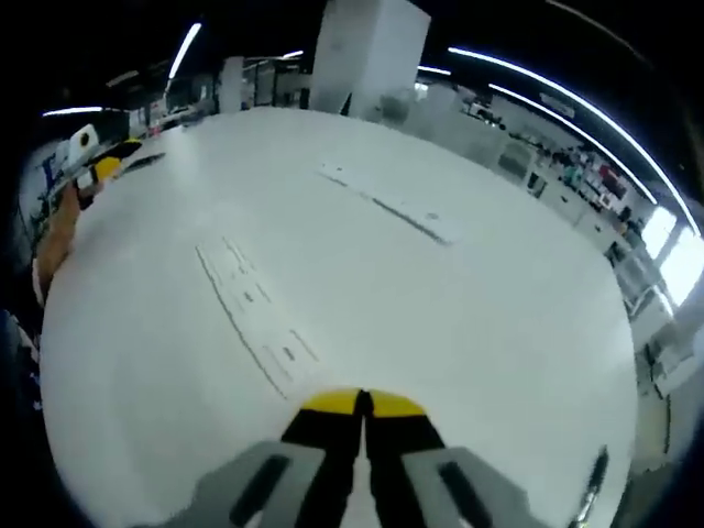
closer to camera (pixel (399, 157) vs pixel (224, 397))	pixel (224, 397)
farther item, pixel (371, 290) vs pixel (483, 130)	pixel (483, 130)
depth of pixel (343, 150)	48.0 cm
